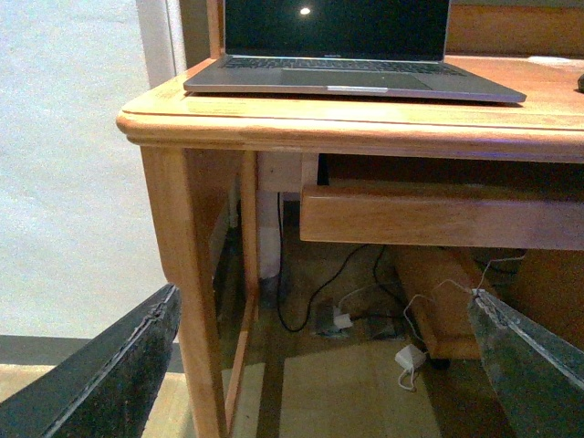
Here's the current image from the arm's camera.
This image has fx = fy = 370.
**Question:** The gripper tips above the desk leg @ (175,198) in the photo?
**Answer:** No

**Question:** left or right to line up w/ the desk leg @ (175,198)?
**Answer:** Left

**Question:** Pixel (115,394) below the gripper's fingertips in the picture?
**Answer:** Yes

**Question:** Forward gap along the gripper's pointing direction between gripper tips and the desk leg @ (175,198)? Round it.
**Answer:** About 21 cm

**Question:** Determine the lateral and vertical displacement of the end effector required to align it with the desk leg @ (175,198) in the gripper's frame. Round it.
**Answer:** Left by 11 cm; down by 7 cm

